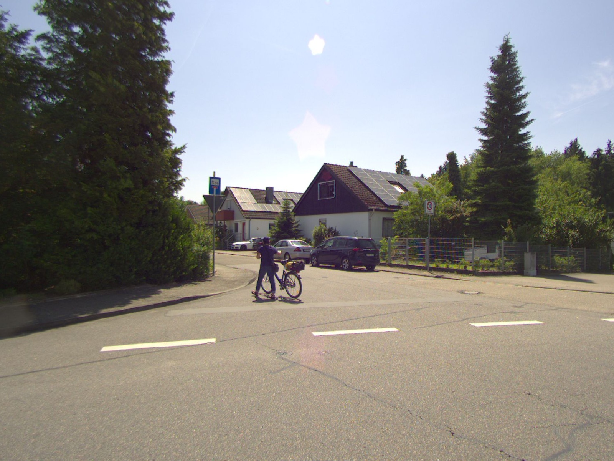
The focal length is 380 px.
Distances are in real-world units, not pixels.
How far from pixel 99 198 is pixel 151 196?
1851 millimetres

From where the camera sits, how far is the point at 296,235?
113 feet

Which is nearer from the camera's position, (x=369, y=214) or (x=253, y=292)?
(x=253, y=292)

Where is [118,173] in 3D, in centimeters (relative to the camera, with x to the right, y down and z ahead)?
(-467, -137, 968)

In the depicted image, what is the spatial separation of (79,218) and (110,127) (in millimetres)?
2390

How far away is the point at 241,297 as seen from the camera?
30.8 ft

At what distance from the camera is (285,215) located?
1298 inches

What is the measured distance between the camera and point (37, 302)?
25.8 feet

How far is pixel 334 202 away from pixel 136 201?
67.7ft

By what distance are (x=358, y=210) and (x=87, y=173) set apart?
1966cm

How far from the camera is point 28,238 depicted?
8923 millimetres

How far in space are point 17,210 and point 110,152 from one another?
240cm

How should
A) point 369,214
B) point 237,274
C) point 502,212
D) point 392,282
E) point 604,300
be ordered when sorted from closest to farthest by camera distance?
point 604,300
point 392,282
point 237,274
point 502,212
point 369,214

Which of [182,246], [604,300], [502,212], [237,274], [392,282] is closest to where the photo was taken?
[604,300]

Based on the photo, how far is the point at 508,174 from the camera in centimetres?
2299

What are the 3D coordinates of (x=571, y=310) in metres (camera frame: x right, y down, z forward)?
(5.81, 1.68, 7.99)

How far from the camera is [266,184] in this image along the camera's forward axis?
48.4 m

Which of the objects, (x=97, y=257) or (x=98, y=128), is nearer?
(x=97, y=257)

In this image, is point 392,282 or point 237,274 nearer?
point 392,282

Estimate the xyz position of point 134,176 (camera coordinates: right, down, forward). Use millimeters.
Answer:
(-4591, -1386, 10326)

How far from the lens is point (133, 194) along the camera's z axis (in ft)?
31.8

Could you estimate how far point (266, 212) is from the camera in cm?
4498

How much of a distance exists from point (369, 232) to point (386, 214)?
2.15 metres
